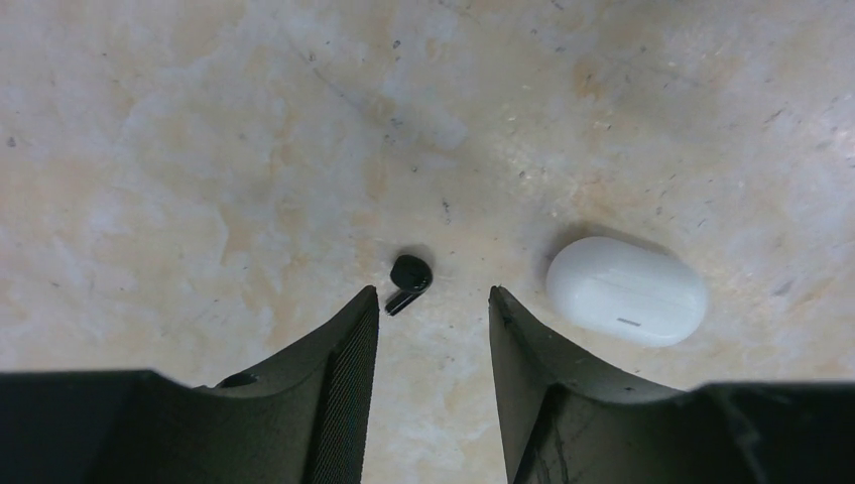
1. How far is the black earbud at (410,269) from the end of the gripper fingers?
1.5 inches.
